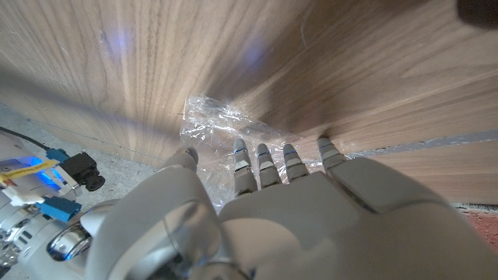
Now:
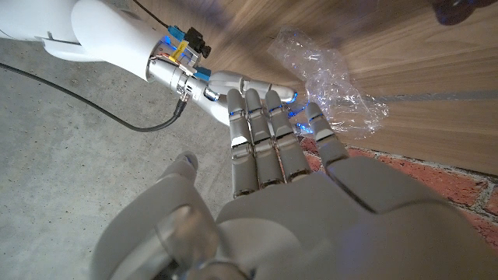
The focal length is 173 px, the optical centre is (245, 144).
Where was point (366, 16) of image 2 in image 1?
[293, 61]
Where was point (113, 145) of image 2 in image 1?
out of view
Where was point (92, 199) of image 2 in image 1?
out of view
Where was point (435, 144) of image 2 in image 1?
[439, 187]
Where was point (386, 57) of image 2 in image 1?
[345, 110]
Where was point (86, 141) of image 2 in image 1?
out of view
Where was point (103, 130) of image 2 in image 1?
out of view
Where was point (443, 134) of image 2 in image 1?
[449, 177]
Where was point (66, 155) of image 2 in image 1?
out of view
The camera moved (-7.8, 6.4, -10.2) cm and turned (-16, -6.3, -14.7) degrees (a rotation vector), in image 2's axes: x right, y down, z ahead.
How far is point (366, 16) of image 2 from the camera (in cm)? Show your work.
In image 1: (293, 61)
Lens distortion: small, but non-square pixels can throw off triangulation
Depth ≈ 19.0 cm
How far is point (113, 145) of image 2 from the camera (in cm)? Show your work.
In image 1: out of view, so can't triangulate
Depth ≈ 72.7 cm
